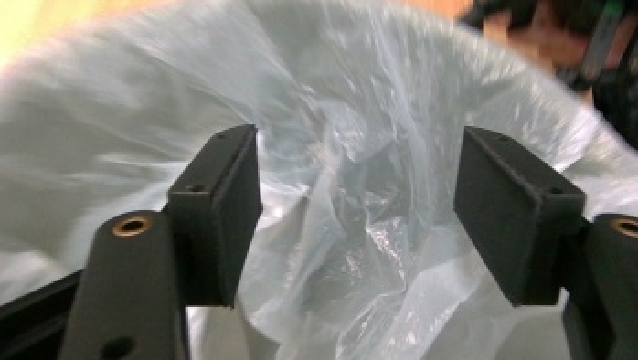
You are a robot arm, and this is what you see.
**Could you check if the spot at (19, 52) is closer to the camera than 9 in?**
Nope.

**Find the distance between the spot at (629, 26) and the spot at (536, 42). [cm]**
5.6 cm.

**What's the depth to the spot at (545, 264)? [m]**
0.075 m.

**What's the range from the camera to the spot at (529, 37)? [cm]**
26.1 cm.

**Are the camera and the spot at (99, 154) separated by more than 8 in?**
Nope.

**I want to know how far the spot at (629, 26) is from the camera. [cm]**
21.5 cm.

